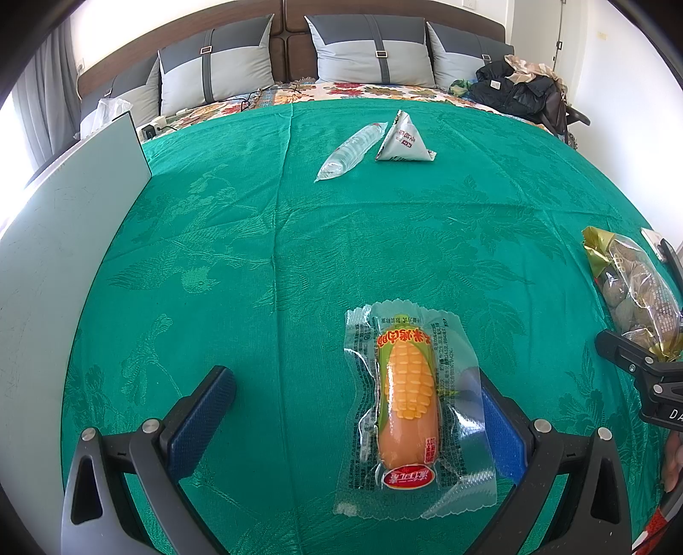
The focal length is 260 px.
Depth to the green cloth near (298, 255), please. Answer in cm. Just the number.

15.4

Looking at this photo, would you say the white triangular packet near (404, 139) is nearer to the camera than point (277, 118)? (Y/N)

Y

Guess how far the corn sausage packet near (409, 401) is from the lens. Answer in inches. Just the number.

3.4

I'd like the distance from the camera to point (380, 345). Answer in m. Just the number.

0.106

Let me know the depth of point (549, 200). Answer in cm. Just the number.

20.8

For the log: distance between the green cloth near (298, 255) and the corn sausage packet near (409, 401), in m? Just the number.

0.104

